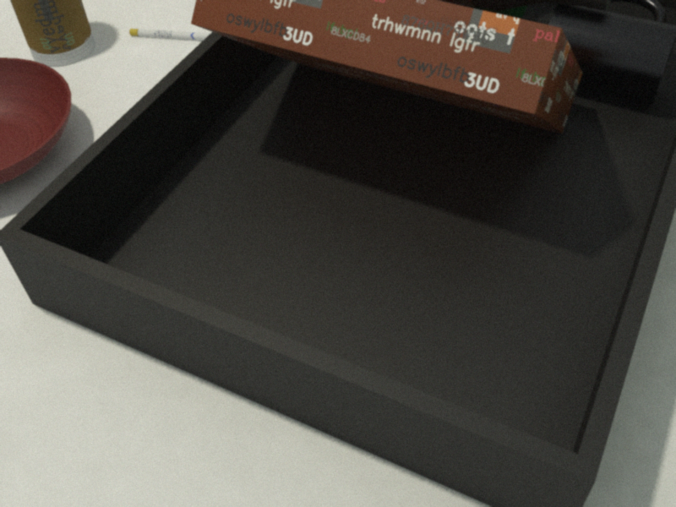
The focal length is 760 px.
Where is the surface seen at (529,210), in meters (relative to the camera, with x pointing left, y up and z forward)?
(-0.152, 0.034, 0.601)

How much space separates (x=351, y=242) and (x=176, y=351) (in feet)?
0.534

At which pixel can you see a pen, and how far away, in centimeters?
[168, 34], 78.5 centimeters

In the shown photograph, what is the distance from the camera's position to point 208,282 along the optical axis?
56.4 centimetres

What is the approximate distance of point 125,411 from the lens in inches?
19.60

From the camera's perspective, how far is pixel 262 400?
0.492m

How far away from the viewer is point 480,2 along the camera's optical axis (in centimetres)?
68.6

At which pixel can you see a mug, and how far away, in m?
[618,48], 0.645 m

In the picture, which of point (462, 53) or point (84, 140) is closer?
point (462, 53)

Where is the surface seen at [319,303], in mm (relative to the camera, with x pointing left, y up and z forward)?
(13, -36, 547)

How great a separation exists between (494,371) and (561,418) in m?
0.052

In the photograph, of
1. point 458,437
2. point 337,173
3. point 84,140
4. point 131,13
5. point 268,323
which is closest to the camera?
point 458,437

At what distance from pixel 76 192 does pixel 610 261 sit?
1.300ft

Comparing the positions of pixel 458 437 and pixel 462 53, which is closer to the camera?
pixel 458 437

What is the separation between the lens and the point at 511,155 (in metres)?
0.645

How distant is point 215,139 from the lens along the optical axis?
0.674m

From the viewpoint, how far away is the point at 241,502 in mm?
453

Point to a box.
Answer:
[416,50]

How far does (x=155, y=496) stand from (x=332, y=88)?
414 millimetres

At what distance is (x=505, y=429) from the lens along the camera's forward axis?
396 mm
